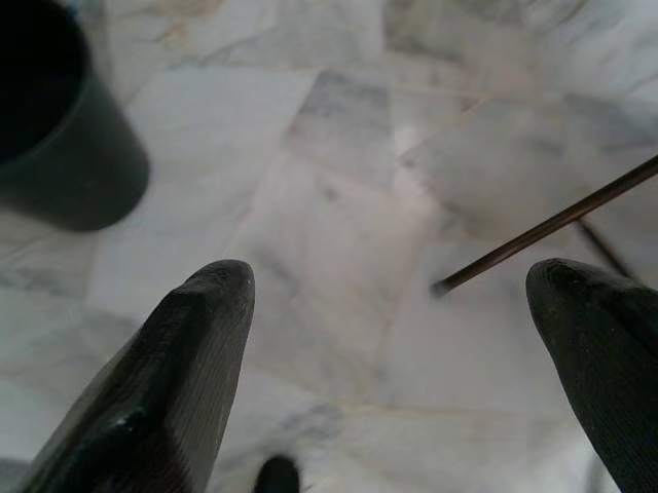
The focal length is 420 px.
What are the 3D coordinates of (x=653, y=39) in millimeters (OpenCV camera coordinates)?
(701, -434, 895)

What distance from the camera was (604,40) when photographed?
88.9 centimetres

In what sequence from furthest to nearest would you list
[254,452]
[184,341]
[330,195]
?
[330,195] → [254,452] → [184,341]

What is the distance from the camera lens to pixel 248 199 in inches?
31.42

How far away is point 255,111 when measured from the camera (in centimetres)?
83.8

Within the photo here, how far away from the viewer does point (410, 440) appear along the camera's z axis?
0.69 m

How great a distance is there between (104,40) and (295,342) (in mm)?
726

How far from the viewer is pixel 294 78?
33.46 inches

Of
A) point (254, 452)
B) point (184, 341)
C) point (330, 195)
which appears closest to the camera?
point (184, 341)

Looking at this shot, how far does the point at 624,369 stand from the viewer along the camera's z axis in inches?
2.61

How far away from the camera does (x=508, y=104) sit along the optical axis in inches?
33.71

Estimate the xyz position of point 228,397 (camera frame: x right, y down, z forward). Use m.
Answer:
(-0.020, 0.031, 0.084)

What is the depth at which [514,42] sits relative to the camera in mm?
878

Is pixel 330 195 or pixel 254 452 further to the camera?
pixel 330 195

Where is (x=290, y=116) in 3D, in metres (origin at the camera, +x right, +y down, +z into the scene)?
(-0.071, -0.251, 0.836)

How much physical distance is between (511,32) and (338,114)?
41.7 cm

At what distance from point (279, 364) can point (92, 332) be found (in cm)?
34.5

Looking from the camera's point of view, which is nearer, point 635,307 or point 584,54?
point 635,307

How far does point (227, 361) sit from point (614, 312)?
6.8 cm

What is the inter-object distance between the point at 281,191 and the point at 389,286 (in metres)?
0.27

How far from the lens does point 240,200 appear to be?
2.620 ft

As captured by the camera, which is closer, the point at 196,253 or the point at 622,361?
the point at 622,361

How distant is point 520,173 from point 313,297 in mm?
487
